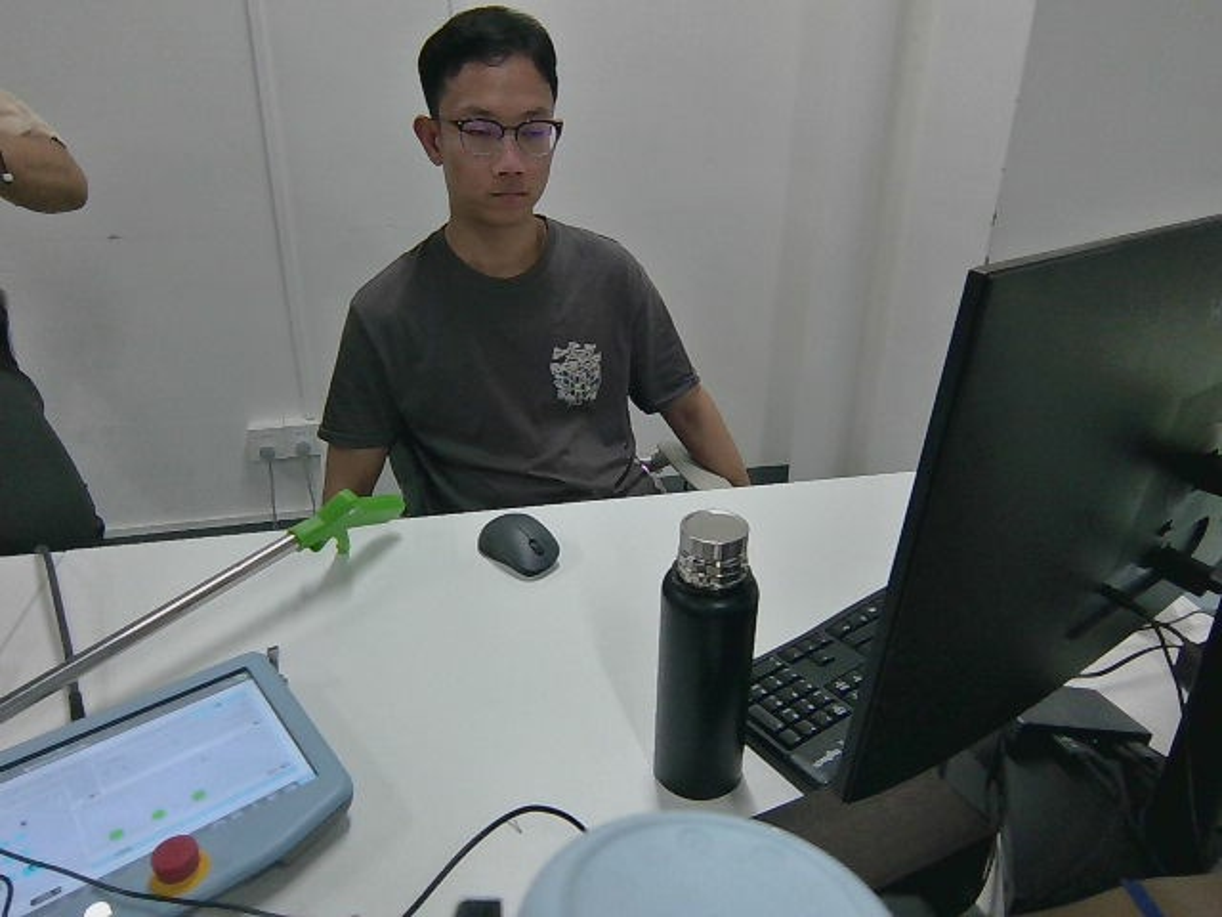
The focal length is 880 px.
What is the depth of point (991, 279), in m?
0.358
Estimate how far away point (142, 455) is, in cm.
217.9
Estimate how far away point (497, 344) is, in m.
1.274
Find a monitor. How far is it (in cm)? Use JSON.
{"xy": [1062, 516], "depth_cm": 48.6}
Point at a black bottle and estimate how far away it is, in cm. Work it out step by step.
Pixel: (711, 593)
Opposite edges: (658, 652), (750, 656)
Size in the image = √((750 − 658)² + (656 − 652)²) = 92 px
Physical size ≈ 6.6 cm
Distance from the camera = focal length × physical size / size in the image = 880 × 6.6 / 92 = 63.1 cm
